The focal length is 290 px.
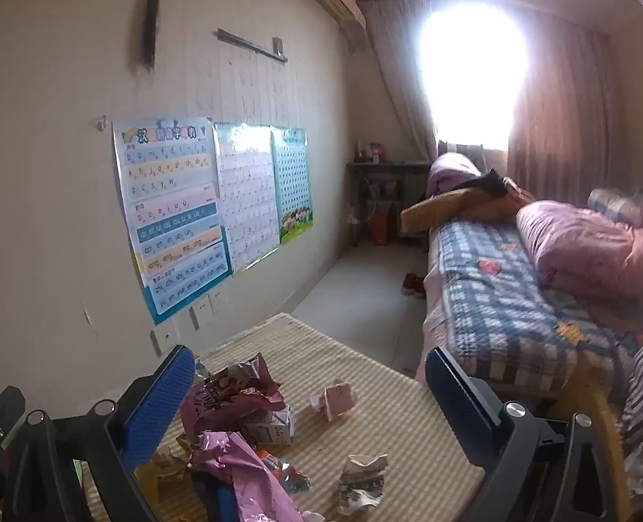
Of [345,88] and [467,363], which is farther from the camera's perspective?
[345,88]

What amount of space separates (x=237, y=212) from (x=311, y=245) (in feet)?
2.431

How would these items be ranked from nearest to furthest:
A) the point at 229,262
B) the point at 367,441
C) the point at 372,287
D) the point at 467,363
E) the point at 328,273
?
the point at 367,441 < the point at 467,363 < the point at 229,262 < the point at 372,287 < the point at 328,273

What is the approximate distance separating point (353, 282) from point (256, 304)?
809mm

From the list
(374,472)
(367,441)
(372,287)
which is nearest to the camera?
(374,472)

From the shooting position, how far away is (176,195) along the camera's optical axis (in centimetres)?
77.0

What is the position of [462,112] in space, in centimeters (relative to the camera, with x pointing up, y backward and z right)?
(137.8, -214.7, 131.7)

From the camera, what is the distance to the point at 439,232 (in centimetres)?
126.9

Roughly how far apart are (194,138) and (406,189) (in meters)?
2.107

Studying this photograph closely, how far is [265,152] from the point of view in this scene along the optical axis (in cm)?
119.7

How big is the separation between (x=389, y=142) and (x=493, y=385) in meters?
2.488

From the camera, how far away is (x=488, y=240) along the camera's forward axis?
3.296 feet

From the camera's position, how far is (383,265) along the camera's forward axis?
82.35 inches

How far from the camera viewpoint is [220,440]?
0.794ft

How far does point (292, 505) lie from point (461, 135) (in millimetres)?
2796

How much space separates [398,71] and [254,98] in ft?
5.923

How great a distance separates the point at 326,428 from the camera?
1.181ft

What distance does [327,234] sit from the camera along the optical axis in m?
1.989

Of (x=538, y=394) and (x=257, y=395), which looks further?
(x=538, y=394)

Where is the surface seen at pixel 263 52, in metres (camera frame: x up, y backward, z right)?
(0.973, -1.041, -0.258)

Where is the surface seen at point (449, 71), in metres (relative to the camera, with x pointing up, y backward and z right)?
(1.774, -2.030, 1.213)

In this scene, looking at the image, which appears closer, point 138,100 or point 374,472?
point 374,472

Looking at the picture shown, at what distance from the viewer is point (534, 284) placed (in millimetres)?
632
